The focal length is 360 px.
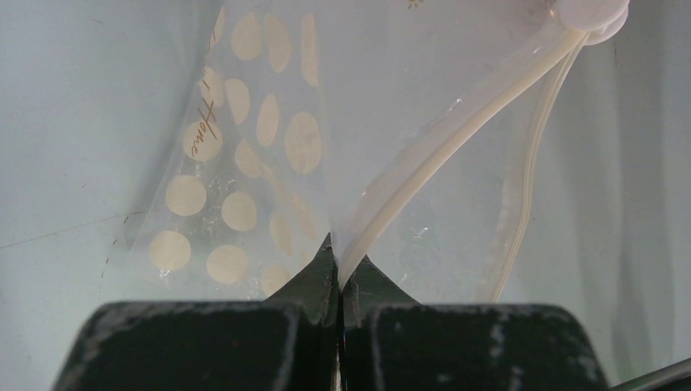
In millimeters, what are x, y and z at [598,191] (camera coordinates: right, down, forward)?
(278, -4, 386)

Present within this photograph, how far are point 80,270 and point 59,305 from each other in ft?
0.101

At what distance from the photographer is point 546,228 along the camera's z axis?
373 mm

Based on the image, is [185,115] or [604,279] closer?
[185,115]

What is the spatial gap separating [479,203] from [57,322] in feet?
1.214

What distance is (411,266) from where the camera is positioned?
1.108ft

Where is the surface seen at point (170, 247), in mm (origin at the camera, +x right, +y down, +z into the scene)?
(-137, 40, 277)

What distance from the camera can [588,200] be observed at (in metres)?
0.383

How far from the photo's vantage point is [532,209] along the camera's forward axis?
366 mm

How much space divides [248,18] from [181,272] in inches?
8.11

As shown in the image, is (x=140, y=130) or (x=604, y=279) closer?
(x=140, y=130)

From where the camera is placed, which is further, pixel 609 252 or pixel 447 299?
pixel 609 252

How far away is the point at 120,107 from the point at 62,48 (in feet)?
0.172

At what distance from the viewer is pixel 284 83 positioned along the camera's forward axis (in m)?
0.282

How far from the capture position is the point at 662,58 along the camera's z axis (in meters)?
0.386

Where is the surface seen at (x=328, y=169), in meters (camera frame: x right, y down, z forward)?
(-0.014, -0.022, 0.301)

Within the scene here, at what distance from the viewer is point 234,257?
288 millimetres

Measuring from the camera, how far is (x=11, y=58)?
0.241 metres

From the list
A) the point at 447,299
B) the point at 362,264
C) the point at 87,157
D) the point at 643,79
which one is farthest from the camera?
the point at 643,79

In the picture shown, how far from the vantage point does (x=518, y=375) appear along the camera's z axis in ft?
0.100

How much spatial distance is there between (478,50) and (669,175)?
11.43 inches

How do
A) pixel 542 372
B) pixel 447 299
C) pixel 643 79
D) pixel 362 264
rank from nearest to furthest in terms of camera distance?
1. pixel 542 372
2. pixel 362 264
3. pixel 447 299
4. pixel 643 79

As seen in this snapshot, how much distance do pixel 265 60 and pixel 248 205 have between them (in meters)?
0.115
